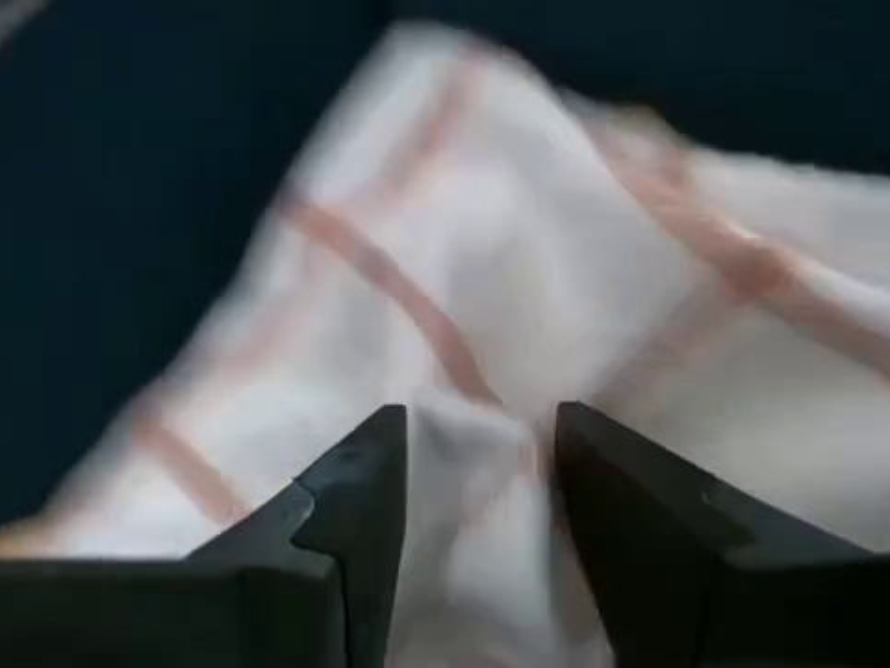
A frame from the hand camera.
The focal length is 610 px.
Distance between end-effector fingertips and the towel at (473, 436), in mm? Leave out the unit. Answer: 4
